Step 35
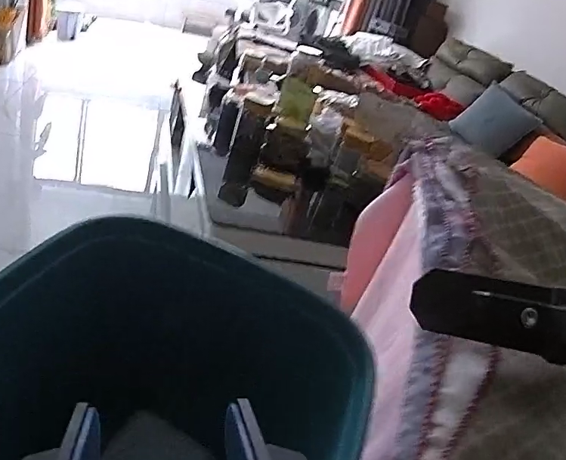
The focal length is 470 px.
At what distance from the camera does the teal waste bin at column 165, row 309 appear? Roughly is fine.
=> Roughly 278 millimetres from the viewpoint.
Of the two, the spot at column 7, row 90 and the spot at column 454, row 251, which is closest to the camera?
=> That would be the spot at column 454, row 251.
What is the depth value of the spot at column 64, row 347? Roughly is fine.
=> It's about 248 millimetres away.
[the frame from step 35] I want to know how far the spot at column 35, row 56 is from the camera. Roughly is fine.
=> Looks like 2695 millimetres.
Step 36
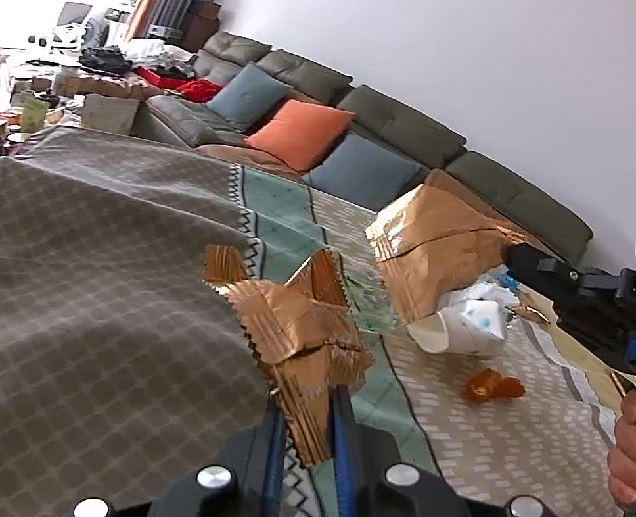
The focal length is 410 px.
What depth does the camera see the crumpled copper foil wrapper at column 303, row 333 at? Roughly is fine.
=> Estimated at 116 millimetres.
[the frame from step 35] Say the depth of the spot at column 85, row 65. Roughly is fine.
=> Somewhere near 2730 millimetres.
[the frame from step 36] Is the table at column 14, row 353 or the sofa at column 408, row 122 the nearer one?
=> That would be the table.
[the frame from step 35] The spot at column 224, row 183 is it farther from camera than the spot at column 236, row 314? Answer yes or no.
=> yes
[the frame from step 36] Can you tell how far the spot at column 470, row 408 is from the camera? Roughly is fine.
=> Roughly 265 millimetres from the viewpoint.
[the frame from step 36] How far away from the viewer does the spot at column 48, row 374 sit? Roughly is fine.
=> That's 133 millimetres.
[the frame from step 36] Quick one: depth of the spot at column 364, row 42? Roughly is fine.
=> Looks like 2165 millimetres.
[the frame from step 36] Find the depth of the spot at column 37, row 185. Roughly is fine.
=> That's 213 millimetres.
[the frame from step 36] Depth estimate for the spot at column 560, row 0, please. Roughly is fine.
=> The spot at column 560, row 0 sits about 1448 millimetres away.
